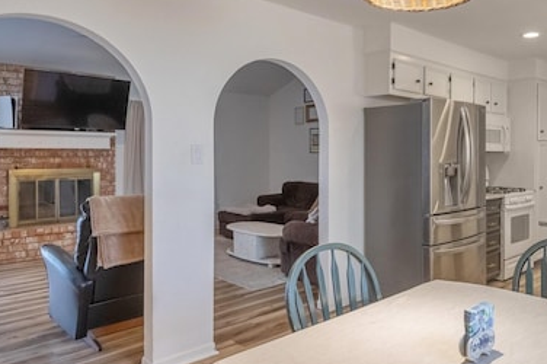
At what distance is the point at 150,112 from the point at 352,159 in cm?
171

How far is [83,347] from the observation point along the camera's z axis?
131 inches

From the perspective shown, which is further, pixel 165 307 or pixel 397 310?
pixel 165 307

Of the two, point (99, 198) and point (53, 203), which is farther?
point (53, 203)

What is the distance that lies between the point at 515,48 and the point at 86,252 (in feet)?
13.5

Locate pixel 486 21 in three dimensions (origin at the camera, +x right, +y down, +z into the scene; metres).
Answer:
(1.65, -1.25, 3.36)

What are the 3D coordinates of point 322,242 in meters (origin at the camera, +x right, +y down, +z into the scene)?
(0.39, 0.46, 3.68)

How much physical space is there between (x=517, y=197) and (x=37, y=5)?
4236 millimetres

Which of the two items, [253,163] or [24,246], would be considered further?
[253,163]

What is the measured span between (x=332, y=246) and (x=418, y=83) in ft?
8.05

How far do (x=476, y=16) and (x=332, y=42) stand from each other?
1.12 m

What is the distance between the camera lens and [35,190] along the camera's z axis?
6.09 m

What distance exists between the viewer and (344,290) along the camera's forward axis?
3.89m

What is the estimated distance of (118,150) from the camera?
22.3 feet

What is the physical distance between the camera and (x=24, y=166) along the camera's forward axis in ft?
19.8

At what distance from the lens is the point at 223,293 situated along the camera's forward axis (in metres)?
4.31

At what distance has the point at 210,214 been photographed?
307 centimetres

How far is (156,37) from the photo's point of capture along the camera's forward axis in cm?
273

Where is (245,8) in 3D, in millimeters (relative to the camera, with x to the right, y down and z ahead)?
(-183, -1154, 3069)

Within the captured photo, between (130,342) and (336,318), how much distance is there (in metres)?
2.13

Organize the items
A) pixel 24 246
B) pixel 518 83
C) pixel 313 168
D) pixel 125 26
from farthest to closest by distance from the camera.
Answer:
pixel 313 168 → pixel 24 246 → pixel 518 83 → pixel 125 26

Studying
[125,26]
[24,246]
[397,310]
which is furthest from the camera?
[24,246]

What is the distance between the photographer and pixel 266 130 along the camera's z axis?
8151mm
